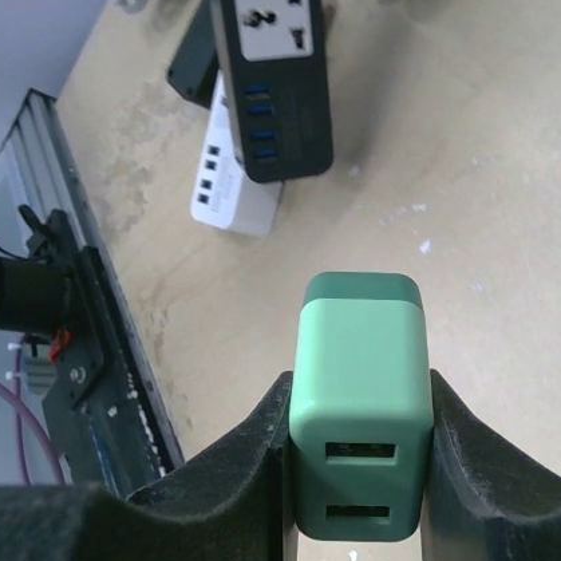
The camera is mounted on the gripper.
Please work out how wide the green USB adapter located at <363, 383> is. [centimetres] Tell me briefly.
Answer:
Just about 2.5 cm.
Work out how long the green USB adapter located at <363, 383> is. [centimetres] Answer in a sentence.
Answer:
It's 5.6 cm long.
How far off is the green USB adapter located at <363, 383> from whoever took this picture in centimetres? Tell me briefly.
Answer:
Roughly 10.6 cm.
